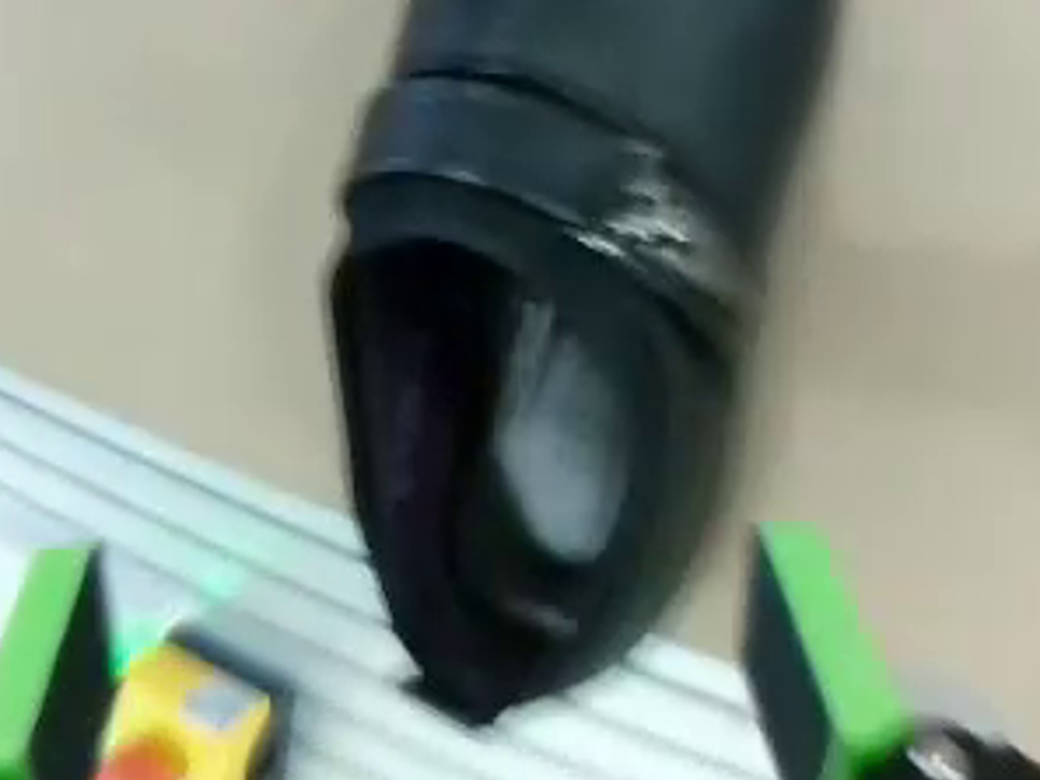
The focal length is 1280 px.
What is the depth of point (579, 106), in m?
0.25
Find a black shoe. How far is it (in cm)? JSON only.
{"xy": [586, 124], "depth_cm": 24.4}
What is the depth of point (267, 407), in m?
0.40
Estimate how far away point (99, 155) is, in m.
0.41
